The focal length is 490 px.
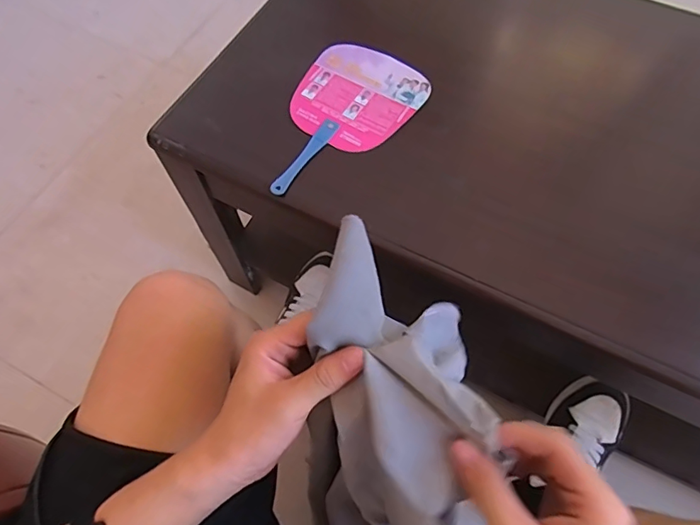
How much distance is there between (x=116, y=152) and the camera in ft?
4.05

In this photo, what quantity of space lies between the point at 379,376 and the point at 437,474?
2.48 inches

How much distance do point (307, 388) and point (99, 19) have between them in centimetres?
155.4

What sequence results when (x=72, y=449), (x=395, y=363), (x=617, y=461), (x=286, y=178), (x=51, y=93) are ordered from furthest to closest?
(x=51, y=93)
(x=617, y=461)
(x=286, y=178)
(x=72, y=449)
(x=395, y=363)

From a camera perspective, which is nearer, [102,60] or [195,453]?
[195,453]

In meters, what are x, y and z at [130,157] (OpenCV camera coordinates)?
(-0.557, -0.266, 1.244)

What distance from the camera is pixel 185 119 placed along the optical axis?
2.294ft

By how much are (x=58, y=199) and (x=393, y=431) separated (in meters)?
1.11

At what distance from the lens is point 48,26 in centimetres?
138.5

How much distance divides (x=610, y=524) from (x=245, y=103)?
78.3 cm

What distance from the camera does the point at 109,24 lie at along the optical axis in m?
1.44

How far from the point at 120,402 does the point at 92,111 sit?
108.3 cm

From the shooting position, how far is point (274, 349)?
1.016 ft

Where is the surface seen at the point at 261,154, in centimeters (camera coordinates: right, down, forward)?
(-16.8, -20.5, 92.9)

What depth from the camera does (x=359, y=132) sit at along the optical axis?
64.7 cm

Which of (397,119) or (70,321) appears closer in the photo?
(397,119)

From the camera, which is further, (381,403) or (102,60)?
(102,60)

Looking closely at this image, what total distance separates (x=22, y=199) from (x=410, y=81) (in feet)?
3.29

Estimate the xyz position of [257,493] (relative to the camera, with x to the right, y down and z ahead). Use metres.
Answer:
(-0.093, 0.232, 0.493)

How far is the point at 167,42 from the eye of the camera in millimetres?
1474

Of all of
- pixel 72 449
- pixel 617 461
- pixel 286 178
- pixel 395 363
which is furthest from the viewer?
pixel 617 461

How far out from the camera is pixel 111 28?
1439mm

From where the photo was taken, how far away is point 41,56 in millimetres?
1341
